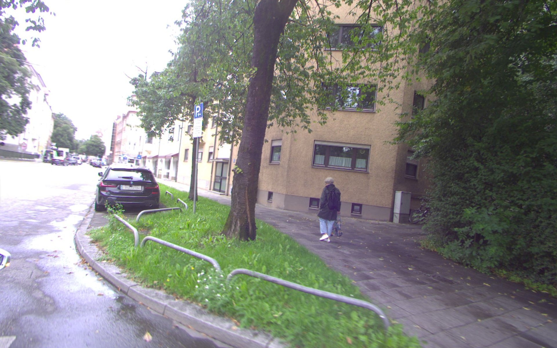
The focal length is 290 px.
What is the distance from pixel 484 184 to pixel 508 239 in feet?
4.12

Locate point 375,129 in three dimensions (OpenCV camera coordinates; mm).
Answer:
(4478, -2344, 13378)

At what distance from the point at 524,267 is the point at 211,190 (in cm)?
1991

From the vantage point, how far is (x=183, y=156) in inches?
1209

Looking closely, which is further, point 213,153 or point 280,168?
point 213,153

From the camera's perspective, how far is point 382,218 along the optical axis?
1326cm

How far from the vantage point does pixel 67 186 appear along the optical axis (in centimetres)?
1529

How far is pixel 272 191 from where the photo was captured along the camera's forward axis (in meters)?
15.2

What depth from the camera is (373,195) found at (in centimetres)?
1335

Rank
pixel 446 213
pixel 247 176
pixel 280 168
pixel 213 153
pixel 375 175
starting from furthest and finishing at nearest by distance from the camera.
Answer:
1. pixel 213 153
2. pixel 280 168
3. pixel 375 175
4. pixel 446 213
5. pixel 247 176

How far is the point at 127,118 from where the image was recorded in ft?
252

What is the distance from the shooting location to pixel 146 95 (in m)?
11.1

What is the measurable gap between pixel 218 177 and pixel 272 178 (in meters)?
7.84

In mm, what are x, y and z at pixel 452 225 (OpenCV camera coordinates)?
(4595, 1111, 7624)

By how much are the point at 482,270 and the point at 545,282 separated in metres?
0.99

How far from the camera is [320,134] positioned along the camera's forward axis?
13938 millimetres

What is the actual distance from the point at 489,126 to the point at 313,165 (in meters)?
8.06

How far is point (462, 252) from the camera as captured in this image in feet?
21.6

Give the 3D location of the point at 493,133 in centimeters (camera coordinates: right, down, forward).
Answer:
(476, -103, 637)

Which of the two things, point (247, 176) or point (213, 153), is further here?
point (213, 153)

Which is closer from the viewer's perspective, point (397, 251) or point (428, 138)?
point (397, 251)

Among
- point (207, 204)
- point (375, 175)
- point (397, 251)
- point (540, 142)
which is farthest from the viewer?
point (375, 175)

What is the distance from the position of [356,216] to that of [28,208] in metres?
11.9
